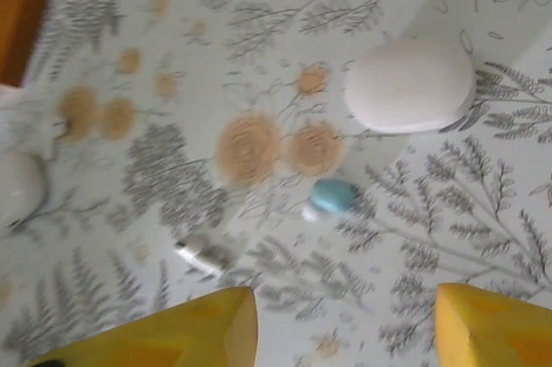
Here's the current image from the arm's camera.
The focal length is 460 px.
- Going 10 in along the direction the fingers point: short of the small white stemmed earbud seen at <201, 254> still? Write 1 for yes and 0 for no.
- 0
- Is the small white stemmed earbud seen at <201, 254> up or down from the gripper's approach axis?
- The gripper should go down.
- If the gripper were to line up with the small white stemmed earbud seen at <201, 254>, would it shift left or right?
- From what I can see, left.
